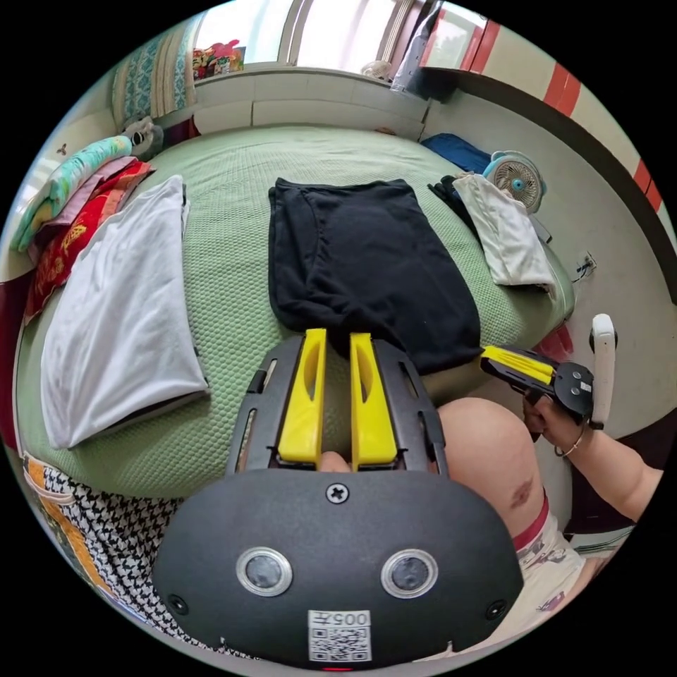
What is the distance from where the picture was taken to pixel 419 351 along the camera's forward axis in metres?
0.26

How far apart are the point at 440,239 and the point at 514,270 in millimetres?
188

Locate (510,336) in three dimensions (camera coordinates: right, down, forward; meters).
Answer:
(0.367, -0.012, 0.340)

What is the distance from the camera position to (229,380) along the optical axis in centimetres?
22.0

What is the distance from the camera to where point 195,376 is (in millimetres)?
184

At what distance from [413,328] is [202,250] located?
36.7 cm

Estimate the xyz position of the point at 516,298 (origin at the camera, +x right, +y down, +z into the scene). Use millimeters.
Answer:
(427, -107, 365)

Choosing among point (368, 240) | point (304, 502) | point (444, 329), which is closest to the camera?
point (304, 502)

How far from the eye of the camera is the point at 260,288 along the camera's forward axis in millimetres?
271

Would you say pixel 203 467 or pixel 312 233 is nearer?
pixel 203 467

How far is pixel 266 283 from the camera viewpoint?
276 mm

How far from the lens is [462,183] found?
37.9 cm

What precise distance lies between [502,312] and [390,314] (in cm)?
28.4

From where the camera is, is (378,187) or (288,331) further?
(378,187)

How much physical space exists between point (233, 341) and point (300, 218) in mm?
237

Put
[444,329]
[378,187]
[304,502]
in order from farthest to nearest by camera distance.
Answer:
[378,187] > [444,329] > [304,502]

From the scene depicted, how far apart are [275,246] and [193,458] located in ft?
1.08

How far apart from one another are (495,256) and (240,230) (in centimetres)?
55.2

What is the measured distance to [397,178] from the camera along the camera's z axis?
50.7 cm

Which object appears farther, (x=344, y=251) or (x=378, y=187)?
(x=378, y=187)

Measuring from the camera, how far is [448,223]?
42.7 centimetres

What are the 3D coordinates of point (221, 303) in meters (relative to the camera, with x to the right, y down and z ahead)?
(-0.171, -0.055, 0.248)

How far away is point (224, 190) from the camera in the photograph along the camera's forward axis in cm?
34.9
